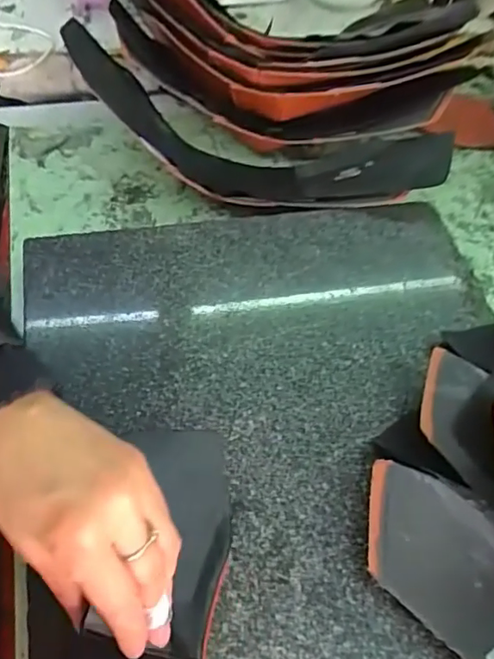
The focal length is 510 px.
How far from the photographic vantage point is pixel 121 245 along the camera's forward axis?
406mm

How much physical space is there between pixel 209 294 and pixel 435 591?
0.774ft

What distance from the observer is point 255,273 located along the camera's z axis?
40.9cm

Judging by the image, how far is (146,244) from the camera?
0.41m

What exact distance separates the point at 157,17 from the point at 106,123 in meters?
0.10

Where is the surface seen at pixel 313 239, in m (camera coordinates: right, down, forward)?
(0.047, -0.066, 0.437)

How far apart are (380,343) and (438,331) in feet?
0.15

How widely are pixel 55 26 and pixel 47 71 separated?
1.58 inches

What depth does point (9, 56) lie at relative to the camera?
545 mm

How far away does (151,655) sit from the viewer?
0.23 metres

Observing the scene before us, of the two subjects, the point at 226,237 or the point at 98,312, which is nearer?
the point at 98,312

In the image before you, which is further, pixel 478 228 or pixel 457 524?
pixel 478 228

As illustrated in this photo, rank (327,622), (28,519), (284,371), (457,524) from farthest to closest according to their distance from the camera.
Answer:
1. (284,371)
2. (457,524)
3. (327,622)
4. (28,519)

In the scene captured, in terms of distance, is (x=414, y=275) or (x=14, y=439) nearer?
(x=14, y=439)

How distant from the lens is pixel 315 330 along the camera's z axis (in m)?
0.38

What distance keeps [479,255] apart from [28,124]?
0.45 meters

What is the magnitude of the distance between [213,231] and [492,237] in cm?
25.3

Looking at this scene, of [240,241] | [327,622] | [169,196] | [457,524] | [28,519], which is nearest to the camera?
[28,519]

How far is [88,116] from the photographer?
0.55m

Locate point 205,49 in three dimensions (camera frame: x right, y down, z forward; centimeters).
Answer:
(-4.4, -24.2, 50.5)

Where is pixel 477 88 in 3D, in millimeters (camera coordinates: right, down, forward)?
(243, -256, 682)

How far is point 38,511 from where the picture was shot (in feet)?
0.62

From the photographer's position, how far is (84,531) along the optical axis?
183 mm
